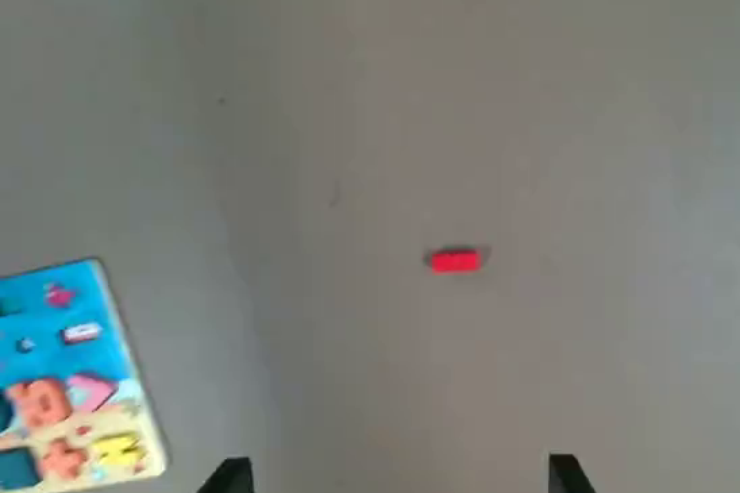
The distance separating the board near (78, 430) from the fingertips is 38.0 cm.
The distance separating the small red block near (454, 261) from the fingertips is 20.6 cm.
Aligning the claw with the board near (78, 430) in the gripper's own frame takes 27.4 cm left and 9.5 cm down.
